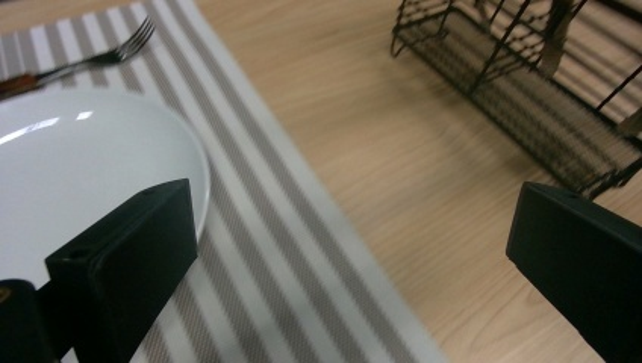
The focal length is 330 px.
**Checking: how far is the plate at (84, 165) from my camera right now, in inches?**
9.2 inches.

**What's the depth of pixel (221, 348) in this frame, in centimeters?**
18.0 centimeters.

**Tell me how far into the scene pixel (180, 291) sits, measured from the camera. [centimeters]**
19.4 centimeters.

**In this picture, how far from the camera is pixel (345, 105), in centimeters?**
27.9 centimeters.

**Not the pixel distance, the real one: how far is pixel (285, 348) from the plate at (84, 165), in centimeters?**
19.0 centimeters.

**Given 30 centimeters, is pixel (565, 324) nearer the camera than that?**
Yes.

